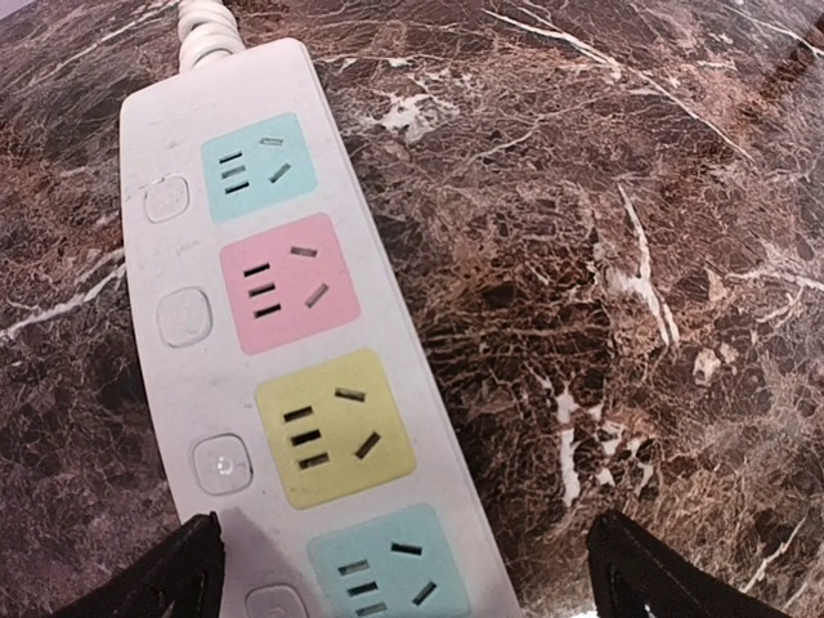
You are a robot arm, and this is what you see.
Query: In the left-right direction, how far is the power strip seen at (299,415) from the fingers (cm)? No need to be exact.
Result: left: 3 cm
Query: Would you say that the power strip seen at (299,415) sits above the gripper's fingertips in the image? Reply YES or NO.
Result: YES
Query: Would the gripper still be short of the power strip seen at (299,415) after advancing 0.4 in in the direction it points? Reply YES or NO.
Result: YES
